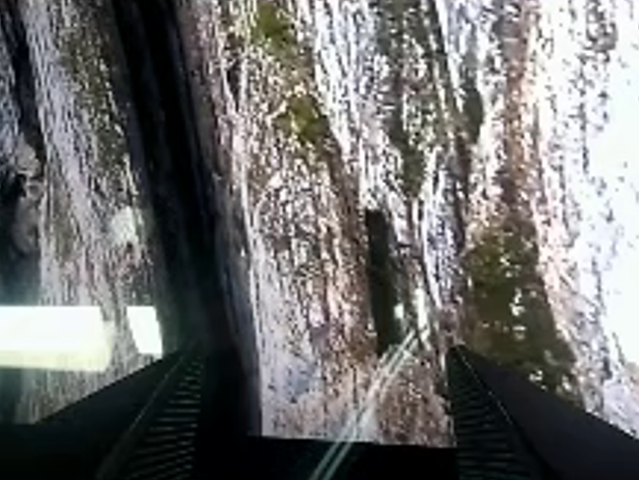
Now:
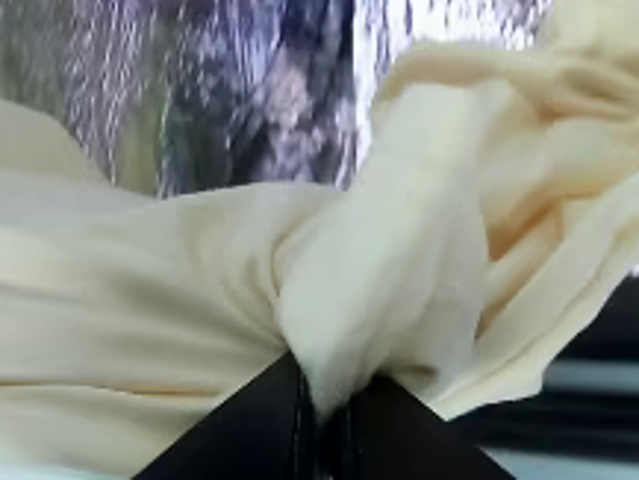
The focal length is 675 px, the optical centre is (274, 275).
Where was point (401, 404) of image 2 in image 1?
on the gripper
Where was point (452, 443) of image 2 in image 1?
on the gripper
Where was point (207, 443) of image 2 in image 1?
on the gripper
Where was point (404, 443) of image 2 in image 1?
on the gripper
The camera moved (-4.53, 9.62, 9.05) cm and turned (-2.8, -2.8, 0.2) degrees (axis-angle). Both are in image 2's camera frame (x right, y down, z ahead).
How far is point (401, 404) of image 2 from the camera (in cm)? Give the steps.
Same point in image 1: it moves with the camera, so can't triangulate
Estimated depth ~ 13.4 cm
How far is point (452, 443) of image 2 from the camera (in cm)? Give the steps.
Same point in image 1: it moves with the camera, so can't triangulate
Estimated depth ~ 11.6 cm
